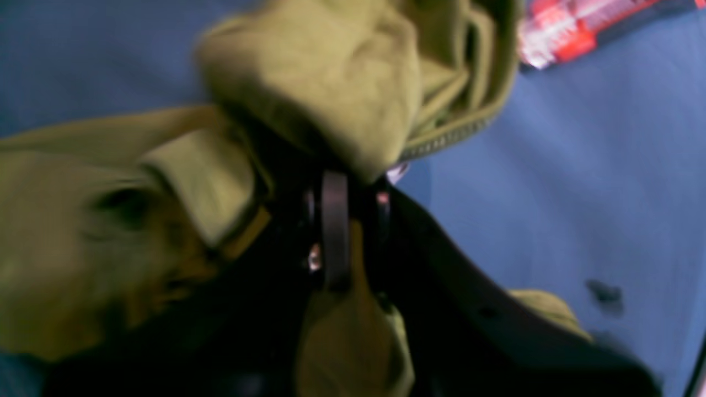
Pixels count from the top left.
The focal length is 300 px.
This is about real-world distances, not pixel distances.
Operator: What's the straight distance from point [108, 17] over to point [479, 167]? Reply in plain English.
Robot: Around 10.3 inches, point to point.
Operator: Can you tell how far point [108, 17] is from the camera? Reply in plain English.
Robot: Roughly 7.8 inches from the viewpoint.
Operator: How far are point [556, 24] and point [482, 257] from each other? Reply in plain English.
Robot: Close to 5.5 inches.
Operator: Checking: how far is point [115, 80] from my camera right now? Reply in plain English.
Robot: The camera is 7.8 inches from point [115, 80].
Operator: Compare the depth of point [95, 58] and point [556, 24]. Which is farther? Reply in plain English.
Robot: Point [95, 58], by depth.
